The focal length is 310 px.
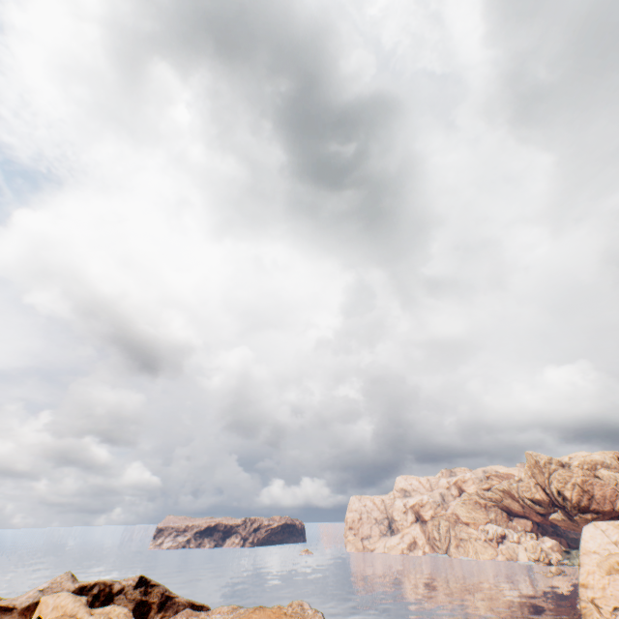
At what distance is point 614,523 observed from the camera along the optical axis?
232ft

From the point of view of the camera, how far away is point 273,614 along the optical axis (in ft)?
124

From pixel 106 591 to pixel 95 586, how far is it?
2.65 metres

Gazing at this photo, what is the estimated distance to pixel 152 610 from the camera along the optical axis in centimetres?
6550

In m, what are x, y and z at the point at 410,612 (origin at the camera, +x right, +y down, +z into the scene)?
(25.21, 75.62, 77.19)

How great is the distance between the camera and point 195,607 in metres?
72.0

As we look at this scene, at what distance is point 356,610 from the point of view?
78.4 meters

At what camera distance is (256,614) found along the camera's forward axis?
3738cm

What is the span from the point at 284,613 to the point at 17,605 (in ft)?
163

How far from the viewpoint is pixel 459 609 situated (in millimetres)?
79312

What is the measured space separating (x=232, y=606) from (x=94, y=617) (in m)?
21.2

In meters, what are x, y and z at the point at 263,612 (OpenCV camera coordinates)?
(-5.65, 37.26, 38.03)

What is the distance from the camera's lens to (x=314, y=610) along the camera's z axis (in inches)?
2096

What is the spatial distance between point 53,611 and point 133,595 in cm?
1888

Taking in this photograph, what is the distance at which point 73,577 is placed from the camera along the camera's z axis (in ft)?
206

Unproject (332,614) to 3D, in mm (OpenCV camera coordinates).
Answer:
(5558, 74623, 75688)

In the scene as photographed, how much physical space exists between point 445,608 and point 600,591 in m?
34.9

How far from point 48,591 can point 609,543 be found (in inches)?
4543
